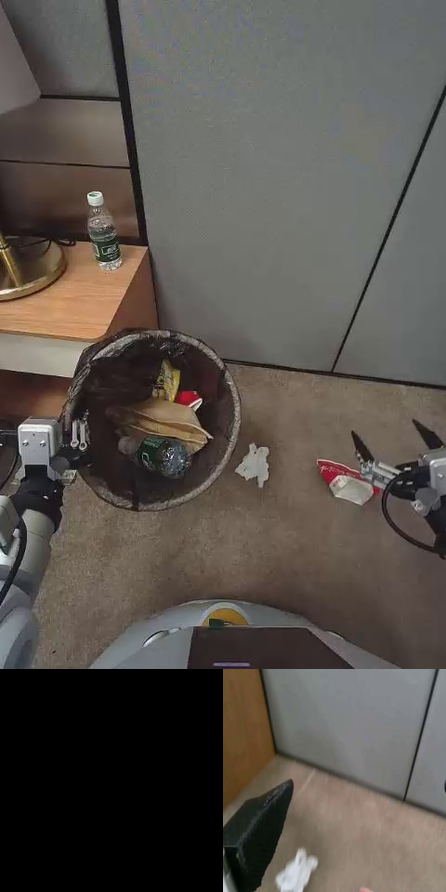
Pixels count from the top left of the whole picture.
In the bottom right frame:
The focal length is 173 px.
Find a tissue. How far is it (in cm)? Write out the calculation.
Location: (296, 869)
Edges: (285, 866), (307, 883)
Size in pixels = √((307 − 285)² + (883 − 866)²) = 28 px
Physical size ≈ 6.2 cm
Distance = focal length × physical size / size in pixels = 173 × 6.2 / 28 = 38.3 cm
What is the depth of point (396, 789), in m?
0.597
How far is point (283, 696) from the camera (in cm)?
60.8
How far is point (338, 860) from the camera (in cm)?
42.2
